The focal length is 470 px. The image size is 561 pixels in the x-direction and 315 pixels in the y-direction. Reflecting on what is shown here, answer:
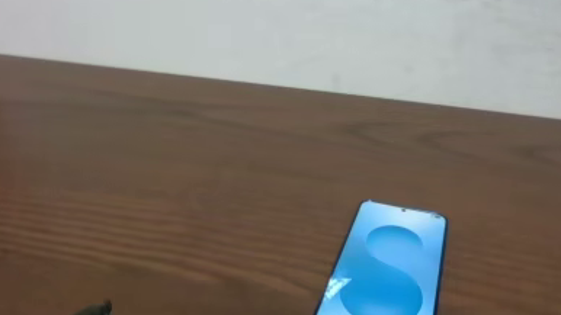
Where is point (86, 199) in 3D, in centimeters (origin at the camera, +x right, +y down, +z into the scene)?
(-15.7, 3.5, 41.4)

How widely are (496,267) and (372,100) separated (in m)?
0.305

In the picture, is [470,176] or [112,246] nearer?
[112,246]

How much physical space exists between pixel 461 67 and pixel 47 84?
0.502 metres

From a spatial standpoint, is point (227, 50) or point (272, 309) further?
point (227, 50)

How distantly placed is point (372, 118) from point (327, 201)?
0.177 meters

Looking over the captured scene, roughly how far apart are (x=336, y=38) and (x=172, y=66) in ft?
0.719

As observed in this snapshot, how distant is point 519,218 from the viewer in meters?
0.388

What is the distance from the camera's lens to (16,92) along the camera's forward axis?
1.946 feet

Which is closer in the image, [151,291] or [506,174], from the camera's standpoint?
[151,291]

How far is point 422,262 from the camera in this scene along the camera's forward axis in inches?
13.06

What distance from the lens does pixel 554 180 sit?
0.438m

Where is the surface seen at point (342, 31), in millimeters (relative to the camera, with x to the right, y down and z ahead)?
(76, -152, 570)

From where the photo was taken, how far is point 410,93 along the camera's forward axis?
0.585 meters

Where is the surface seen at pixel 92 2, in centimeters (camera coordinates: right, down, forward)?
(-22.9, -19.2, 62.8)

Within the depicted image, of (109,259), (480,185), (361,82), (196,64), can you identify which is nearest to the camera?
(109,259)

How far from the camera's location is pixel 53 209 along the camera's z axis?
40.2 centimetres

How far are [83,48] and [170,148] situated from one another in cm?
26.6

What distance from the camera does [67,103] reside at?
0.569 meters

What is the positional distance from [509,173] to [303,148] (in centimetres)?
21.2

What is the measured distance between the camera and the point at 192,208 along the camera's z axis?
0.403 m

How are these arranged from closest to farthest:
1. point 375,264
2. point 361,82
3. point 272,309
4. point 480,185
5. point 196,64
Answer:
point 272,309 < point 375,264 < point 480,185 < point 361,82 < point 196,64

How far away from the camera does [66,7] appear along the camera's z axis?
639mm
